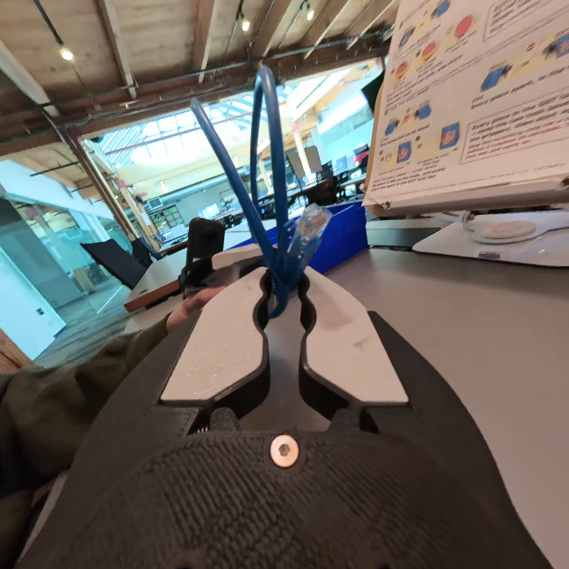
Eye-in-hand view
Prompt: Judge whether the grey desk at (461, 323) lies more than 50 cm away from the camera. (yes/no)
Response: no

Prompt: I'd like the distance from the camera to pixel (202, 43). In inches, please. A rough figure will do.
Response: 145 in

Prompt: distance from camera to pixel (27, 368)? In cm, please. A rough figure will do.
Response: 31 cm

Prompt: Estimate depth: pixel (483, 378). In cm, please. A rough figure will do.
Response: 19 cm

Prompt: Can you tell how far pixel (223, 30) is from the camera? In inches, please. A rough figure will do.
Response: 154 in

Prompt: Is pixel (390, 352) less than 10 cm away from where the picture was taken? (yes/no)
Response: yes

